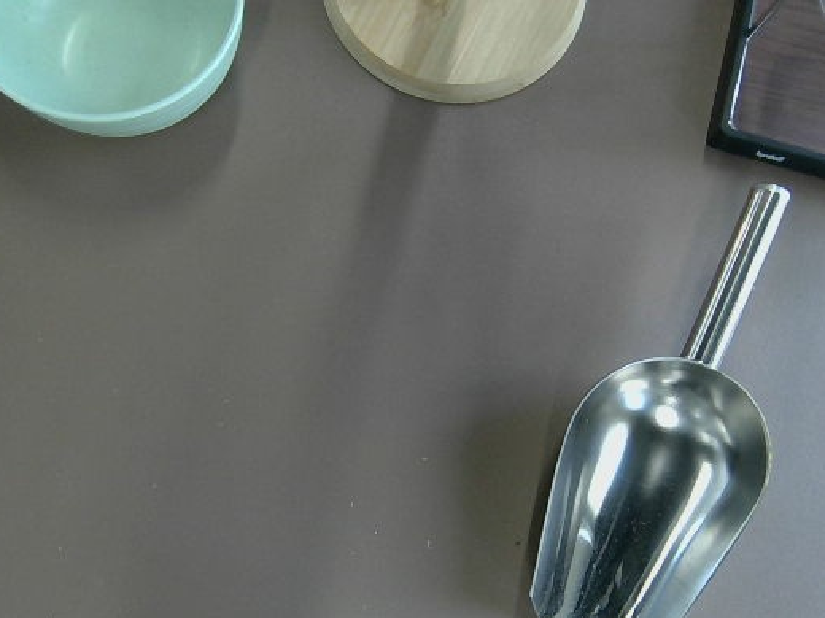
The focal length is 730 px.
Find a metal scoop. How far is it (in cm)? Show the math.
Location: (660, 475)
Endpoints: (606, 378), (770, 460)
Span in pixels = √((770 − 606)² + (460 − 378)²) = 183 px
True span ≈ 8.6 cm
Depth = focal length × true span ÷ span in pixels = 730 × 8.6 ÷ 183 = 34.3 cm
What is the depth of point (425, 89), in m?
0.40
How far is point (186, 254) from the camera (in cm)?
38.6
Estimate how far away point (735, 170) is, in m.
0.41
